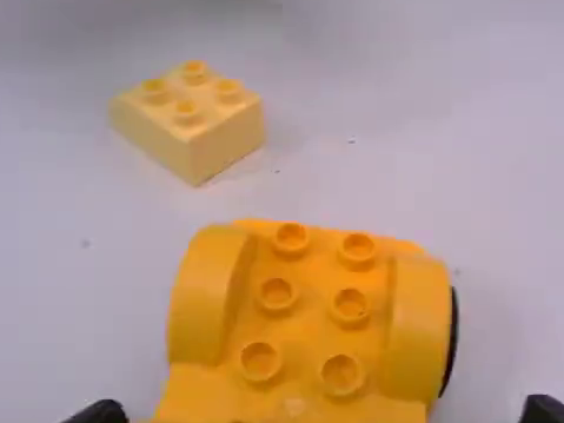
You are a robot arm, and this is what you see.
Would the yellow wheeled block at pixel x=309, y=334 need a longer hook than the paler yellow block at pixel x=193, y=118 to pull it in to the camera?
Answer: no
If you widened the canvas to add room next to the paler yellow block at pixel x=193, y=118 on the side away from the yellow wheeled block at pixel x=309, y=334, which edge would you extend, left or right?
Answer: left
If you read the image row by row starting at the bottom edge, which of the yellow wheeled block at pixel x=309, y=334 or the paler yellow block at pixel x=193, y=118 comes up first?
Answer: the yellow wheeled block
In a y-up frame laid over the photo, is the y component of the offset vector from the yellow wheeled block at pixel x=309, y=334 toward the paler yellow block at pixel x=193, y=118 negative or positive?
Answer: positive
Cutting the photo along a vertical line between the paler yellow block at pixel x=193, y=118 and the yellow wheeled block at pixel x=309, y=334, which half, left or right, would the paler yellow block at pixel x=193, y=118 end up in?
Answer: left
